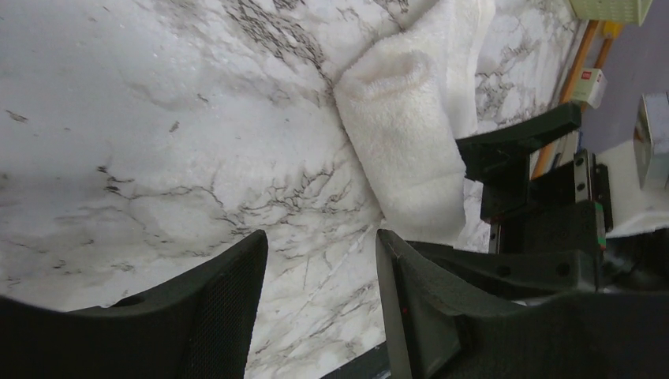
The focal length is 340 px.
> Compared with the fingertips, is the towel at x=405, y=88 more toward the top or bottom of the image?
top
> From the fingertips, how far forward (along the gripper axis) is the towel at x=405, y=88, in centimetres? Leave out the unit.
10
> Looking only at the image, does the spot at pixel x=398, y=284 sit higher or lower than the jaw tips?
lower
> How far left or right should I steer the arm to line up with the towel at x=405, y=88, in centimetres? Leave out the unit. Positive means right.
5
